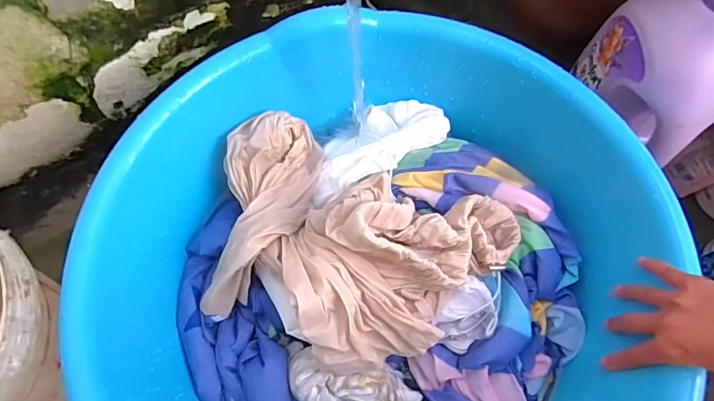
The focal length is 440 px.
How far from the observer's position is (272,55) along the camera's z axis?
1.654 ft

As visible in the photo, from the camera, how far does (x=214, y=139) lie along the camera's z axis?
0.53 metres

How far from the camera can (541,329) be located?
1.580 feet

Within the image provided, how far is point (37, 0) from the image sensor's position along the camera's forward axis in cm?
47.2

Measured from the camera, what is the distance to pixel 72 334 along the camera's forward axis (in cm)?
37.2

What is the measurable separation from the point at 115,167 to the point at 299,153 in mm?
214

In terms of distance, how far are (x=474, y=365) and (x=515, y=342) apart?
0.159ft

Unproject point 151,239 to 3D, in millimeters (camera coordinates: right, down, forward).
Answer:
(-219, 42, 469)

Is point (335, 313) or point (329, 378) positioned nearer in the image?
point (335, 313)

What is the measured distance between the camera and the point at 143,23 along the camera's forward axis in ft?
1.83

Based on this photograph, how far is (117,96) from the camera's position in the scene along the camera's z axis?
2.017 ft

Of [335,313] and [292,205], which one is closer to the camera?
[335,313]

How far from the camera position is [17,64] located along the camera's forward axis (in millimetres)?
510

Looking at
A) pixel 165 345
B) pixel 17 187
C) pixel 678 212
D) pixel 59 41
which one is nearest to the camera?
pixel 678 212

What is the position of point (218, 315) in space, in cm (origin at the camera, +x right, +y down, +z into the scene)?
(-15.9, 13.3, 50.8)

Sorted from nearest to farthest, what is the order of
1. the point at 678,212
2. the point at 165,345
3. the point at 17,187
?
1. the point at 678,212
2. the point at 165,345
3. the point at 17,187

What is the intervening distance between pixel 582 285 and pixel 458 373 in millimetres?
173

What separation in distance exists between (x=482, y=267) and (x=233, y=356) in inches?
11.40

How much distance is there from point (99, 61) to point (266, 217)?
0.31 meters

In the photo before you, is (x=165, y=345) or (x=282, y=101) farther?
(x=282, y=101)

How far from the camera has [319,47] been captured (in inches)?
20.52

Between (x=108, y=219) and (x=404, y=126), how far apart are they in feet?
1.16

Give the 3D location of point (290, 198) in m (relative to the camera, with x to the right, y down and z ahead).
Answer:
(-0.078, -0.003, 0.513)
